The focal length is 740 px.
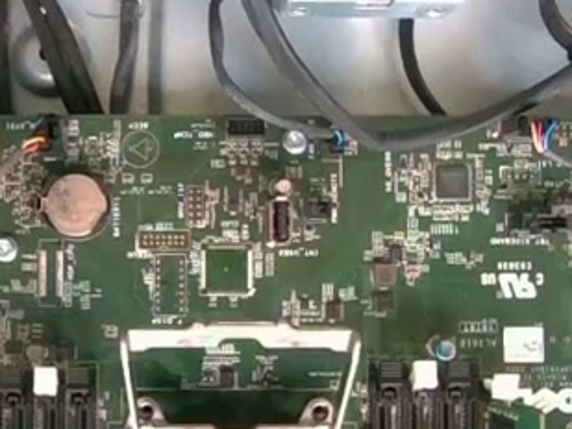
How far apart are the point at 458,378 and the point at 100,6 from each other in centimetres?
17.3

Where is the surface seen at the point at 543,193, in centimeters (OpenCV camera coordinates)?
(8.3, -0.7, 25.1)

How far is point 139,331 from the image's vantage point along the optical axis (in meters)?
0.233

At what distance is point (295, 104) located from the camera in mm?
255

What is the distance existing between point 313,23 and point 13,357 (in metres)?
0.152

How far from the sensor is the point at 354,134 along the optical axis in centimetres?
21.9

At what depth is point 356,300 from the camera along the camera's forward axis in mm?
242

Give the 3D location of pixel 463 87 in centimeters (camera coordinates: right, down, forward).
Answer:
(6.1, -4.4, 26.4)

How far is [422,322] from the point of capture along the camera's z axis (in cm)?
24.4

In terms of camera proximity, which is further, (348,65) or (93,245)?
(348,65)

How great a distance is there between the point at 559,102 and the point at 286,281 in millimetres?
115

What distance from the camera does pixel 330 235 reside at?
0.796 feet

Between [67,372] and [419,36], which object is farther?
[419,36]

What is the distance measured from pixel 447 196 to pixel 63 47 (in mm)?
138

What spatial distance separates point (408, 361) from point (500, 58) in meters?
0.111

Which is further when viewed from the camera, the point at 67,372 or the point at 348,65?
the point at 348,65

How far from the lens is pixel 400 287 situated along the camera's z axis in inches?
9.62

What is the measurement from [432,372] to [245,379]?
0.058 meters

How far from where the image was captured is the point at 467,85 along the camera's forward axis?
0.868 feet

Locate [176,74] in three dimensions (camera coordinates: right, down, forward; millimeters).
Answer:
(-38, -49, 255)

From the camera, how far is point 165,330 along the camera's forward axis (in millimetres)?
235
